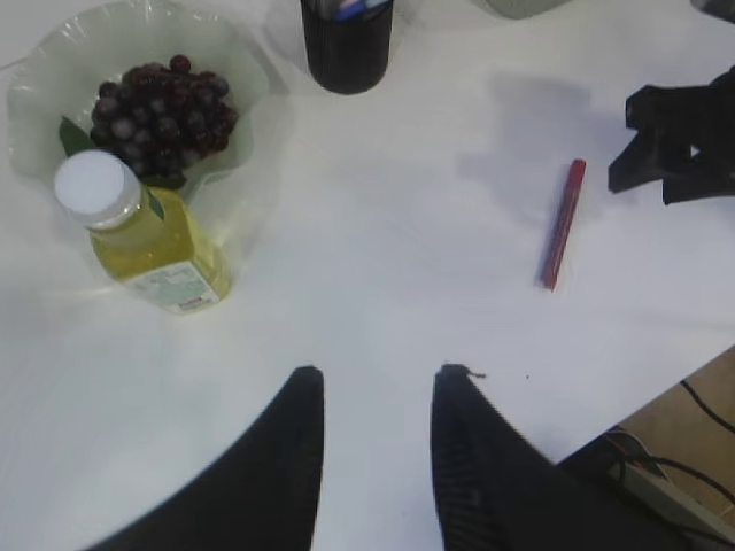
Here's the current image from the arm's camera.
Question: The point at (716,220) is it farther from camera than the point at (564,505)? Reply YES or NO.
Answer: YES

Question: The point at (267,334) is it farther from camera than the point at (276,440)? Reply YES or NO.
Answer: YES

Question: The point at (126,270) is it farther from camera than the point at (183,36)? Reply YES or NO.
Answer: NO

Question: The point at (564,505) is how far from the point at (716,220)? A rough figure will do.
Answer: 0.54 meters

